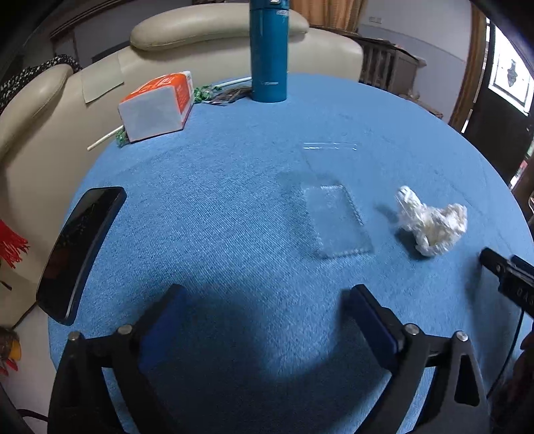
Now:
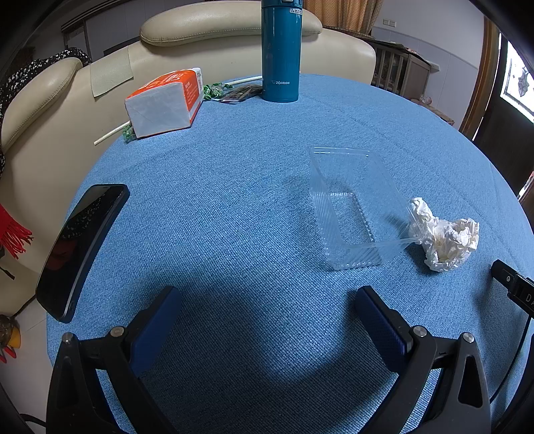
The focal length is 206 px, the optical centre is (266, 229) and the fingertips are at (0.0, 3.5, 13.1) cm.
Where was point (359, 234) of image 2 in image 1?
[351, 223]
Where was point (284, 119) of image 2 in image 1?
[274, 118]
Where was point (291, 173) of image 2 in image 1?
[283, 169]
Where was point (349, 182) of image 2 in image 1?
[339, 175]
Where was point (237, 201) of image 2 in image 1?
[232, 198]
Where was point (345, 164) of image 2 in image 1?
[334, 158]
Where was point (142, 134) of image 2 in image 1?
[135, 138]
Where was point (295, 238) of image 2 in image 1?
[289, 230]
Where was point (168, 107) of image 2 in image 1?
[160, 111]
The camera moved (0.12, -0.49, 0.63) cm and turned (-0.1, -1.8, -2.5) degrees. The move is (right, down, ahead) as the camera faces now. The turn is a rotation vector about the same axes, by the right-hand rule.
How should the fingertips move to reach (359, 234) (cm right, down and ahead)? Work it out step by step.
Same point in image 1: (351, 223)
Lens distortion: small
Without the rotation = (351, 223) rotated by (0.1, 1.8, 2.5) degrees = (359, 226)
Disparity in y = 226 - 234 = -8 px, too small to triangulate
Estimated depth: about 13.9 cm
Right of the camera: about 6.8 cm
Down from the camera: about 0.4 cm
From the fingertips = (right, down, depth) - fingertips = (6.8, 0.4, 13.9) - (0.0, 3.5, 13.1) = (6.8, -3.1, 0.8) cm
Between the fingers? no
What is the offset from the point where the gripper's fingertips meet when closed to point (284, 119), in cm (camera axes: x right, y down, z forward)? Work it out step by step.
Same point in image 1: (274, 118)
Lens distortion: too large to triangulate
Estimated depth: about 24.3 cm
Right of the camera: about 2.4 cm
Down from the camera: about -14.6 cm
From the fingertips = (right, down, depth) - fingertips = (2.4, -14.6, 24.3) - (0.0, 3.5, 13.1) = (2.4, -18.1, 11.2) cm
Between the fingers? no
